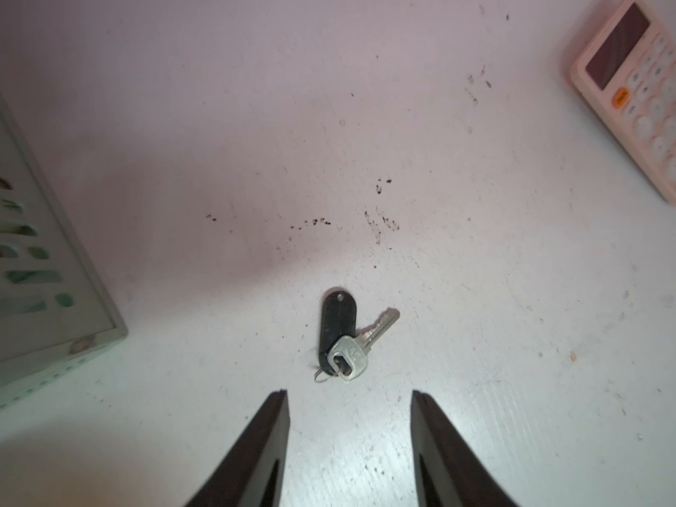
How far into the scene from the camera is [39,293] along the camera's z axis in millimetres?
124

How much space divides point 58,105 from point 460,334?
283 mm

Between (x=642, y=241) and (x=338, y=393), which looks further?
(x=642, y=241)

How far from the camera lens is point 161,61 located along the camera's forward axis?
7.10 inches

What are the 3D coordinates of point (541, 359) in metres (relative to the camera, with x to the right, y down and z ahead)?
(0.144, 0.070, 0.197)

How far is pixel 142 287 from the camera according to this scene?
17.1 centimetres

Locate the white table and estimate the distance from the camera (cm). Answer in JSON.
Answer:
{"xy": [511, 307], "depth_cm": 19.7}

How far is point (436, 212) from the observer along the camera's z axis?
7.69 inches

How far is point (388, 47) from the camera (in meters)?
0.20

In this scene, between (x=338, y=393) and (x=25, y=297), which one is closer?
(x=25, y=297)

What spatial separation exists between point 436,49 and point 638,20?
0.16 metres

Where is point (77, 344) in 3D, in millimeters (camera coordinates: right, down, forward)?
(-115, 38, 130)

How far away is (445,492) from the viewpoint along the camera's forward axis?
0.07 meters

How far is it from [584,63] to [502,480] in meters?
0.28

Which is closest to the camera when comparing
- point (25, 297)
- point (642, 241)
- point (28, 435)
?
point (25, 297)

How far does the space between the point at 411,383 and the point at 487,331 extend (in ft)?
0.21

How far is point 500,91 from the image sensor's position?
0.679ft

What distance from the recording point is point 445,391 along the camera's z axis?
0.19 metres
